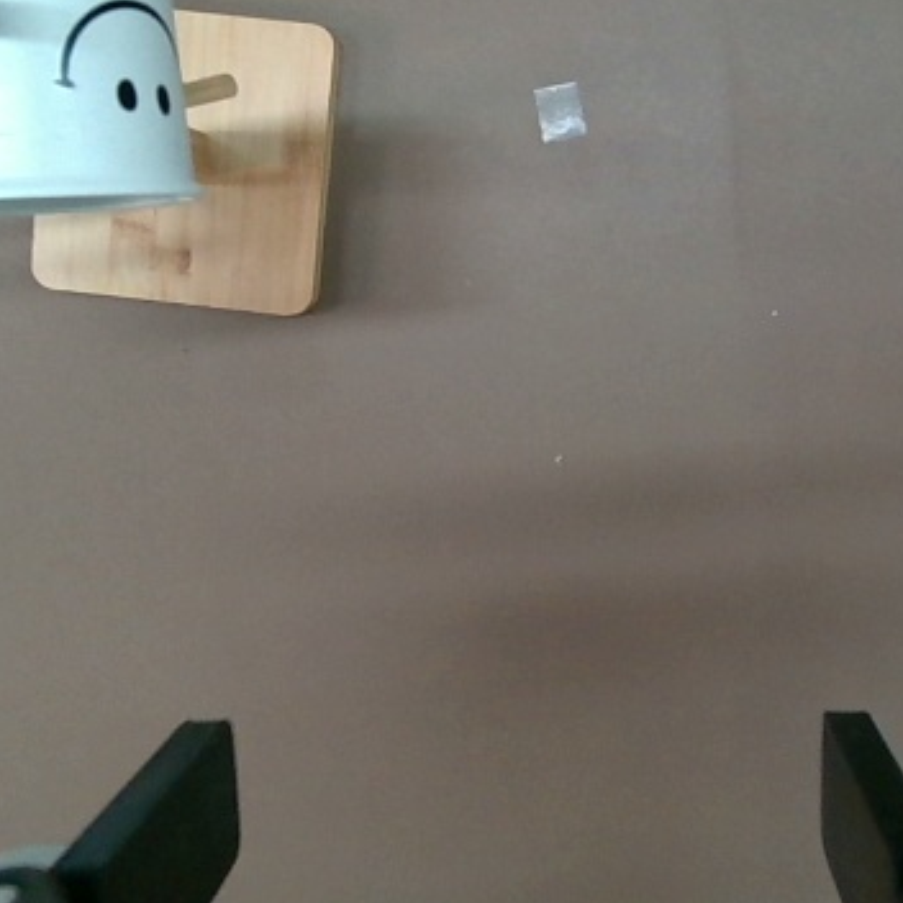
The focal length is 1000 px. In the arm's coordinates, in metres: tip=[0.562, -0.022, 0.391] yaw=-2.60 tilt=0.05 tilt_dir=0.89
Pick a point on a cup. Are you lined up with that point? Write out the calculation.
Cup: pixel (14, 44)
Spot straight below the gripper: (612, 399)
Gap right in the picture ≈ -0.151 m
Gap up in the picture ≈ 0.140 m
Picture right, in the arm's axes = (cos(yaw), sin(yaw)) = (cos(-2.60), sin(-2.60)) = (-0.857, -0.516)
Picture up, in the arm's axes = (-sin(yaw), cos(yaw)) = (0.516, -0.857)
Move = gap right × picture right + gap up × picture up = -0.151 × (-0.857, -0.516) + 0.140 × (0.516, -0.857) = (0.202, -0.042) m
Target = tip + move = (0.562, -0.022) + (0.202, -0.042) = (0.764, -0.064) m
Length of the move = √(0.202² + (-0.042)²) = 0.206 m
Lined up (within 0.02 m)? 0.206 ≥ 0.02, so no
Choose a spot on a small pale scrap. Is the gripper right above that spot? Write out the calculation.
Small pale scrap: pixel (568, 114)
Spot straight below the gripper: (612, 399)
Gap right in the picture ≈ -0.022 m
Gap up in the picture ≈ 0.158 m
Picture right, in the arm's axes = (cos(yaw), sin(yaw)) = (cos(-2.60), sin(-2.60)) = (-0.857, -0.516)
Picture up, in the arm's axes = (-sin(yaw), cos(yaw)) = (0.516, -0.857)
Move = gap right × picture right + gap up × picture up = -0.022 × (-0.857, -0.516) + 0.158 × (0.516, -0.857) = (0.100, -0.124) m
Target = tip + move = (0.562, -0.022) + (0.100, -0.124) = (0.662, -0.146) m
Length of the move = √(0.100² + (-0.124)²) = 0.159 m
Lined up (within 0.02 m)? 0.159 ≥ 0.02, so no
